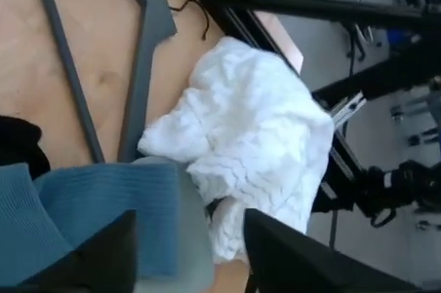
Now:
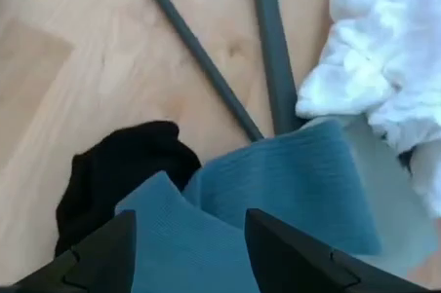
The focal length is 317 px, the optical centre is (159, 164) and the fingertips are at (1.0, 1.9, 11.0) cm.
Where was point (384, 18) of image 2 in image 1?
[216, 96]
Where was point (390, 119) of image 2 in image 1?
[199, 171]
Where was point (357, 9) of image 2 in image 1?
[203, 83]
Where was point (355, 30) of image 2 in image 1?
[197, 98]
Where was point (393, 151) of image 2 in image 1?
[202, 200]
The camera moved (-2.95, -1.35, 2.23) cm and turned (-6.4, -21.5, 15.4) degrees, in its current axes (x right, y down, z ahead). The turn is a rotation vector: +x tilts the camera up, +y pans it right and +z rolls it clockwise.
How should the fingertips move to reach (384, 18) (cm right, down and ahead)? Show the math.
In image 1: (216, 96)
Lens distortion: too large to triangulate
Depth by eye ≈ 22.0 cm
Right of the camera ≈ 15.9 cm
Down from the camera ≈ -10.3 cm
Offset = (right, down, depth) - fingertips = (15.9, -10.3, 22.0) - (1.0, 1.9, 11.0) = (14.9, -12.2, 11.0) cm
Would the fingertips close on that exact spot? no
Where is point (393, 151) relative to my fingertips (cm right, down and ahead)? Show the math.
In image 1: (202, 200)
Lens distortion: too large to triangulate
Depth by eye ≈ 22.9 cm
Right of the camera ≈ 17.2 cm
Down from the camera ≈ -1.0 cm
Offset = (right, down, depth) - fingertips = (17.2, -1.0, 22.9) - (1.0, 1.9, 11.0) = (16.2, -2.9, 11.9) cm
Would the fingertips close on that exact spot? no
